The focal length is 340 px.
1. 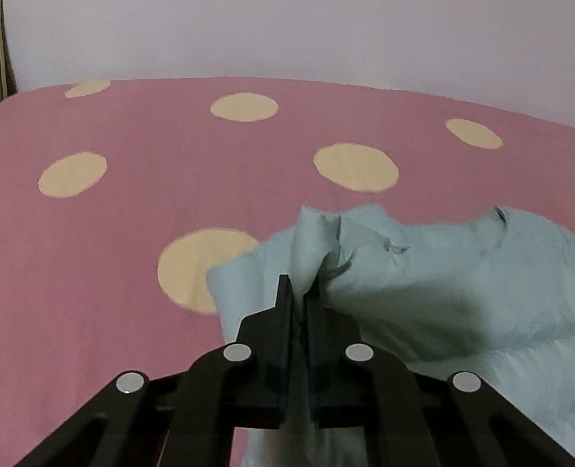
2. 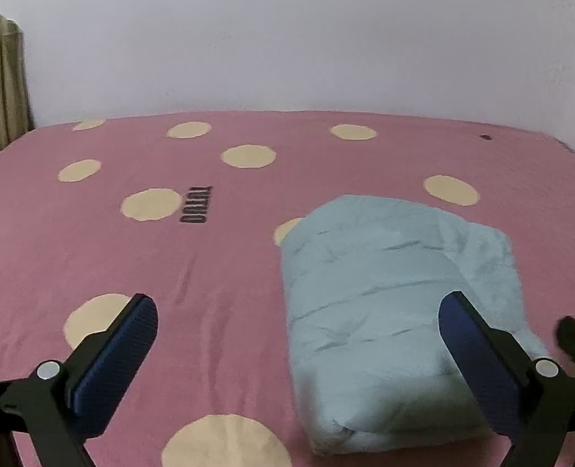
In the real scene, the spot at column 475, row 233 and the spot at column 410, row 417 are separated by 239 millimeters, point to point.
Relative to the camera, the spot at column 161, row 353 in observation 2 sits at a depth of 335 millimeters.
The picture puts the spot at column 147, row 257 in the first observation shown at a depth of 322 millimeters.
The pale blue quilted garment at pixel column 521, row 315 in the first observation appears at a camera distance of 254 millimeters.
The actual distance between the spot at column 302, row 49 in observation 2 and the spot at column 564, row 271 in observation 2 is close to 819 millimeters.
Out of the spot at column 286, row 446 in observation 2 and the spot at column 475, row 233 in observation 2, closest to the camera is the spot at column 286, row 446 in observation 2.
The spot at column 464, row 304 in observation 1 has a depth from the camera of 259 millimeters.
